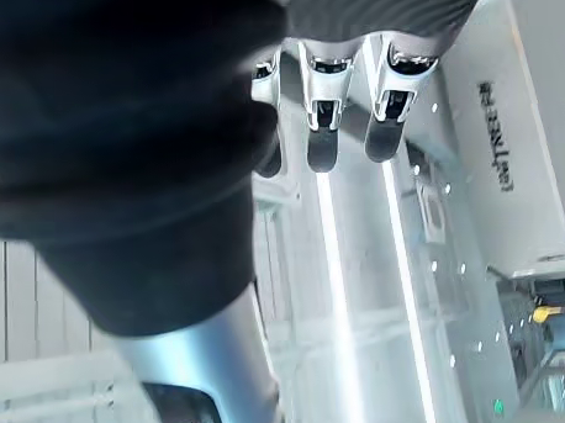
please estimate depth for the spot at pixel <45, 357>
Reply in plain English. The spot at pixel <45, 357> has a depth from the camera of 187.3 centimetres.
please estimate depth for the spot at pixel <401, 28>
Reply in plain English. The spot at pixel <401, 28> has a depth from the camera of 11.4 centimetres.
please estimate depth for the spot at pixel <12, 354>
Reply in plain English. The spot at pixel <12, 354> has a depth from the camera of 179.4 centimetres.
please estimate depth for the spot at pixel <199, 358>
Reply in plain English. The spot at pixel <199, 358> has a depth from the camera of 6.5 centimetres.
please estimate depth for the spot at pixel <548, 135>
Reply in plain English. The spot at pixel <548, 135> has a depth from the camera of 106.9 centimetres.
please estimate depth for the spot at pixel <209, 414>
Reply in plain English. The spot at pixel <209, 414> has a depth from the camera of 6.0 centimetres.
